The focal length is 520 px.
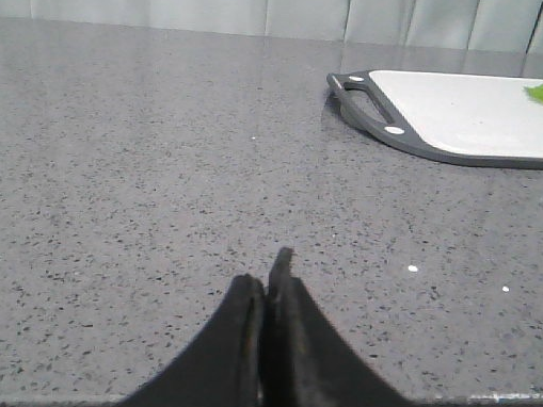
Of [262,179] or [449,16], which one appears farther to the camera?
[449,16]

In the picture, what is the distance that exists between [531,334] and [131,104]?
34.3cm

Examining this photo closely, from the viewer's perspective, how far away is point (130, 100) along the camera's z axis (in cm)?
44.8

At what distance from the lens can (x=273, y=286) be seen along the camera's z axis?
122mm

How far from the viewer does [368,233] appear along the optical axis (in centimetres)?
28.5

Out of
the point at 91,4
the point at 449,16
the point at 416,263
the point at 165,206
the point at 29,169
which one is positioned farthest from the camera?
the point at 449,16

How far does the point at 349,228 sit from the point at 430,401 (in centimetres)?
11.6

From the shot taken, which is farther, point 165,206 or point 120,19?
point 120,19

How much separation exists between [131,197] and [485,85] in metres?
0.425

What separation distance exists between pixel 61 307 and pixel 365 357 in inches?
4.88

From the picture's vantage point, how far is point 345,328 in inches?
8.57

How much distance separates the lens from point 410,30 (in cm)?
75.8

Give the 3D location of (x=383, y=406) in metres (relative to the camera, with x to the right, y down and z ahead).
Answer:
(0.015, 0.027, 0.070)

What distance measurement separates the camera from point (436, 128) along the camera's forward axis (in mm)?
427

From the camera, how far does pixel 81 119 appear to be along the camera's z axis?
1.311 feet

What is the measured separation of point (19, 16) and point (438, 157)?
0.607m

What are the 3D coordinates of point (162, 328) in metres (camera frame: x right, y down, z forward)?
(-0.043, 0.050, 0.210)

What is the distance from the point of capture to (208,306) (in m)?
0.223

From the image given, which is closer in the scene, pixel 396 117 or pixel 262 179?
pixel 262 179

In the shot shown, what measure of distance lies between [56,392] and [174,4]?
2.097 feet

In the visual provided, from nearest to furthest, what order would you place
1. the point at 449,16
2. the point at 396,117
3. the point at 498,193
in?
the point at 498,193, the point at 396,117, the point at 449,16

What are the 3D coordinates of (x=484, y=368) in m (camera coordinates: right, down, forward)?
(0.082, 0.064, 0.204)

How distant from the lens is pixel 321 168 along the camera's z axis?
35.6 cm
